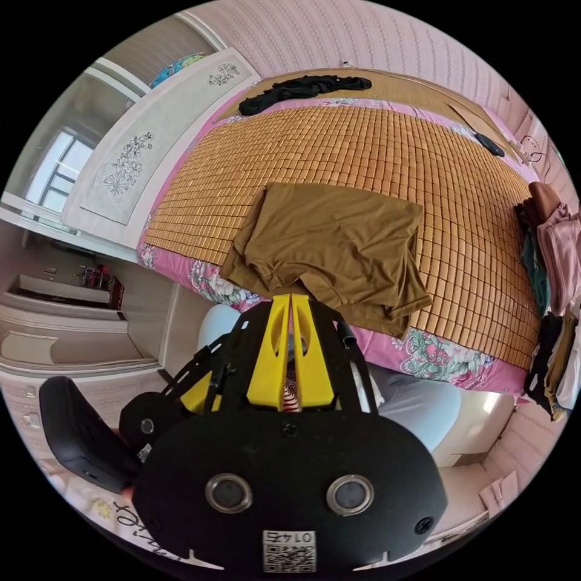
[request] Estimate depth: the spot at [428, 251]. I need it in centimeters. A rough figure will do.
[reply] 29 cm
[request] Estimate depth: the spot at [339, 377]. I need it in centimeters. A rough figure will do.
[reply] 6 cm
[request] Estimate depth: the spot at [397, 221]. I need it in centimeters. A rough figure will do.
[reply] 30 cm
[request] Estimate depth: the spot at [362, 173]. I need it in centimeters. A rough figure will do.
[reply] 36 cm
